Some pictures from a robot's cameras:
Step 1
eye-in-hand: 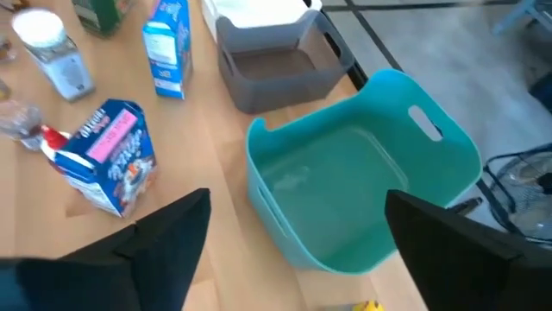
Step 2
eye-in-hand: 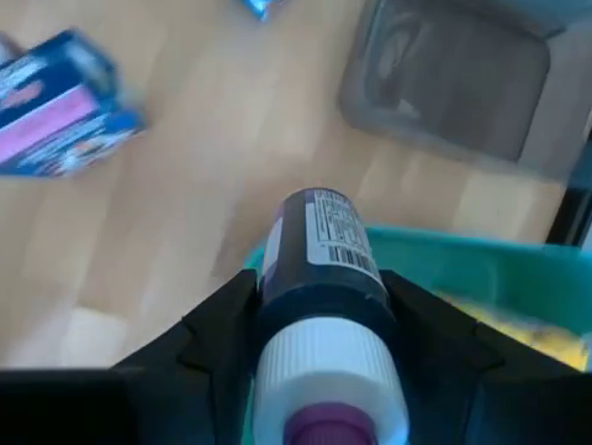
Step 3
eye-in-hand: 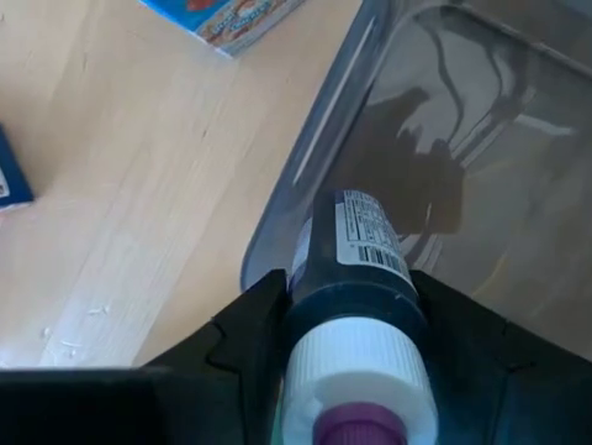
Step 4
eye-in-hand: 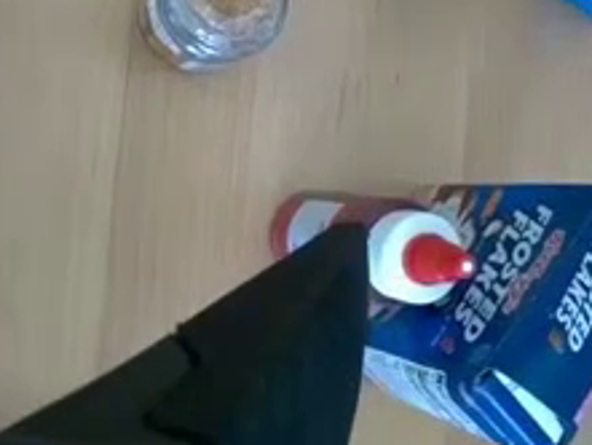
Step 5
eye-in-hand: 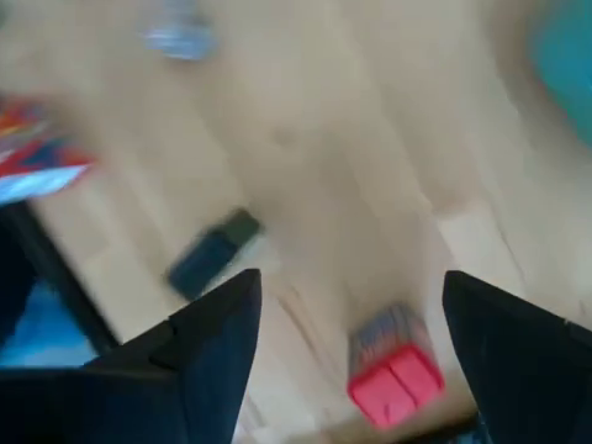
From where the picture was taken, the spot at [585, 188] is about 31 cm away.
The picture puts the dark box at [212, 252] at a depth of 29 cm.
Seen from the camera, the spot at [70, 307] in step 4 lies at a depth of 32 cm.
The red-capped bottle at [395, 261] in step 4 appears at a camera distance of 26 cm.
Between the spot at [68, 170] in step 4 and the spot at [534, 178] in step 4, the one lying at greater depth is the spot at [534, 178] in step 4.
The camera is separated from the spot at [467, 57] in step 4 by 37 cm.
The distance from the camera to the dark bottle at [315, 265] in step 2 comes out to 9 cm.
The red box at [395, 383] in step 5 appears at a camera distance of 29 cm.
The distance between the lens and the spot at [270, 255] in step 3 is 20 cm.
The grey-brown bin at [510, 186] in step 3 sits 18 cm from the camera.
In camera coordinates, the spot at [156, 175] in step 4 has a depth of 33 cm.
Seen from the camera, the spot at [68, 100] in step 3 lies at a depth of 19 cm.
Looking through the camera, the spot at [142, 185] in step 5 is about 37 cm away.
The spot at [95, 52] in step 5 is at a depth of 35 cm.
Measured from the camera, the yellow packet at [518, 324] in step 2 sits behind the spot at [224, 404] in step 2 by 22 cm.
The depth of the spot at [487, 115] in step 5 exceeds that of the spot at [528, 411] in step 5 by 25 cm.
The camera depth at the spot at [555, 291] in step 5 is 34 cm.
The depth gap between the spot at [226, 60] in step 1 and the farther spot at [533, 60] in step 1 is 211 cm.
